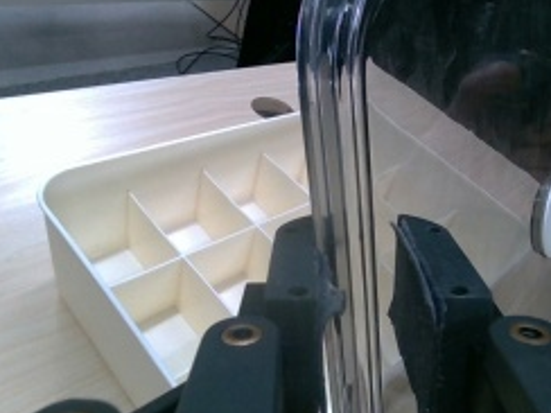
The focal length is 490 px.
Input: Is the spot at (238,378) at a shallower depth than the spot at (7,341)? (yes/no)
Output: Yes.
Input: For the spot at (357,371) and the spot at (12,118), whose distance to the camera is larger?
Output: The spot at (12,118).
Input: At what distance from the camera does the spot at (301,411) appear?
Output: About 7.9 cm.
